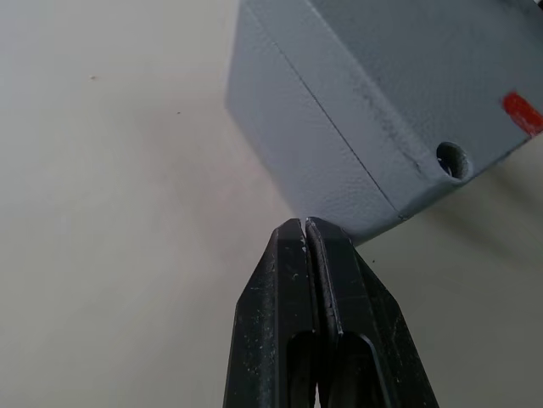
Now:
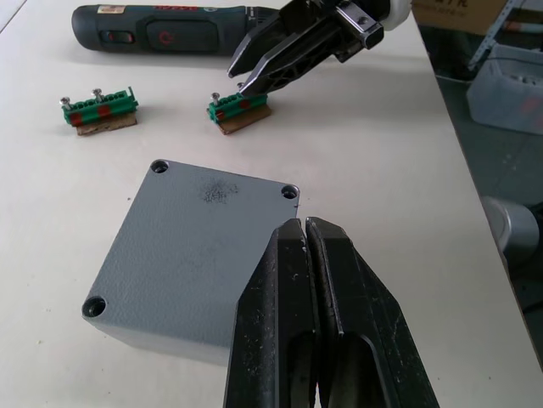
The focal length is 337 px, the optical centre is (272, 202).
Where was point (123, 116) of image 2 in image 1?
out of view
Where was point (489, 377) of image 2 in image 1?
out of view
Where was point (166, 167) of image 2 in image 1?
out of view
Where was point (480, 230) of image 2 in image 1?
out of view
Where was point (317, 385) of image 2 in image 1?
on the gripper
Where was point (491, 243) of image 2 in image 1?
out of view
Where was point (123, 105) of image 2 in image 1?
out of view
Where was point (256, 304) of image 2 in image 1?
on the gripper
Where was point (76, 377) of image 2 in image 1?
[134, 146]
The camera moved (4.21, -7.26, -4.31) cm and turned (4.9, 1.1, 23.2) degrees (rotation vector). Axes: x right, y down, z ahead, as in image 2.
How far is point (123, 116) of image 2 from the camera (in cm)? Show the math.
In image 1: out of view, so can't triangulate
Estimated depth ≈ 24.6 cm
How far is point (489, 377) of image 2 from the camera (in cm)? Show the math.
In image 1: out of view, so can't triangulate
Estimated depth ≈ 17.1 cm
